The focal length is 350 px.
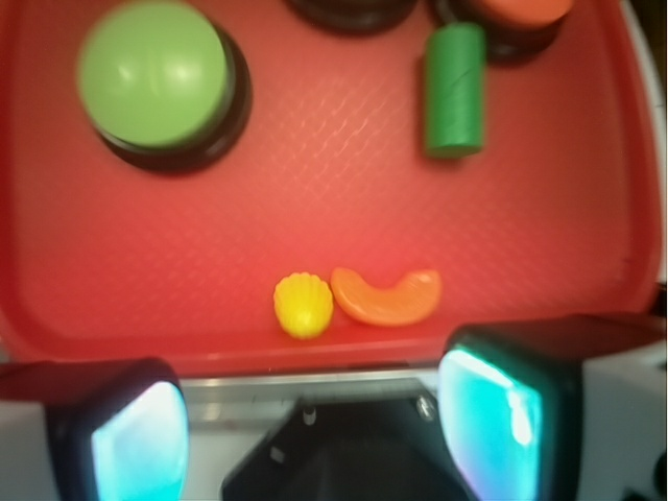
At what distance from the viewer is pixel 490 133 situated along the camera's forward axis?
0.196 m

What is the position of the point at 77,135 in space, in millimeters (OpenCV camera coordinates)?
(-132, -67, 181)

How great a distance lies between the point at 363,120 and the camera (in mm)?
191

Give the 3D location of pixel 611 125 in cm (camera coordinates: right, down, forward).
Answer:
(18.8, -8.3, 20.2)

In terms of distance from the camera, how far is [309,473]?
164 mm

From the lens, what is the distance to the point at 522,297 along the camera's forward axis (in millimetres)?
200

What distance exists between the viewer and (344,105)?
190 millimetres

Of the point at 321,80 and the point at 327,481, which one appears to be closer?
the point at 327,481

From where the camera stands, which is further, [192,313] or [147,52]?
[192,313]

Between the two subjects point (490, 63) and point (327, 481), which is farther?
point (490, 63)

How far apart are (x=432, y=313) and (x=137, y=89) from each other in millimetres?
188

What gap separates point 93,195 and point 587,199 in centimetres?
29.0

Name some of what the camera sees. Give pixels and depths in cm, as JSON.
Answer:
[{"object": "small yellow toy corn cob", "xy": [303, 305], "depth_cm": 16.2}, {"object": "pale green button", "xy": [153, 73], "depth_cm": 14.8}, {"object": "green cylinder", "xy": [456, 88], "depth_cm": 16.5}]

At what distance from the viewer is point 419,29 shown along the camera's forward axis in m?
0.192

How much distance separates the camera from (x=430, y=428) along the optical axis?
0.167m

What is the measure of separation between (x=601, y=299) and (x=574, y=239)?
4.3 cm

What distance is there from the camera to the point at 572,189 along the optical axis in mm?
201

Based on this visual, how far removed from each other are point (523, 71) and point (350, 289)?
168 mm
